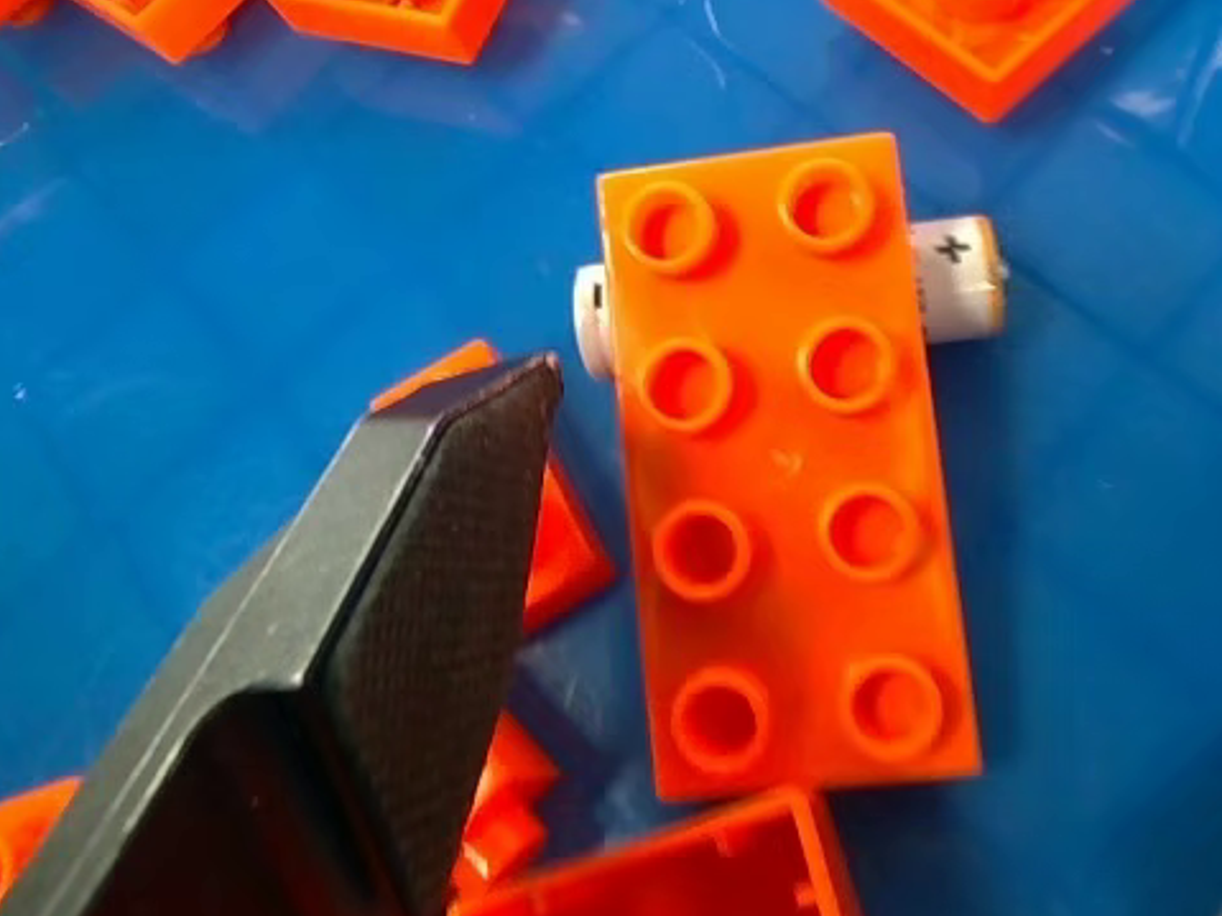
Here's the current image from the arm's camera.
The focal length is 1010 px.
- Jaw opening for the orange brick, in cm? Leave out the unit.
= 3.0
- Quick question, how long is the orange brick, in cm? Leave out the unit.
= 6.2
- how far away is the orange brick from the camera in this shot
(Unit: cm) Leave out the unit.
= 9.7
